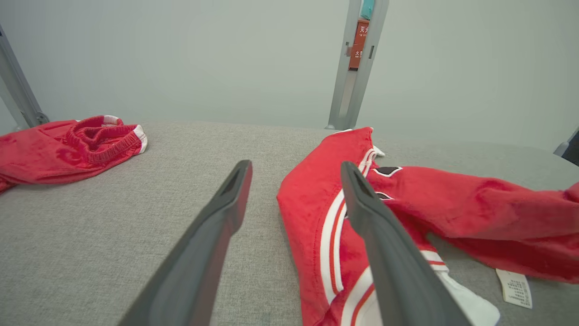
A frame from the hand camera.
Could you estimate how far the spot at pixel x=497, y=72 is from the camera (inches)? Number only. 26.9
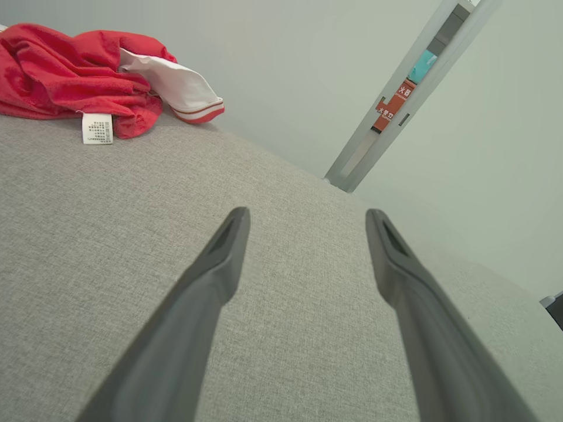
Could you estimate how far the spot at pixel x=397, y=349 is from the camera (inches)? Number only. 10.6
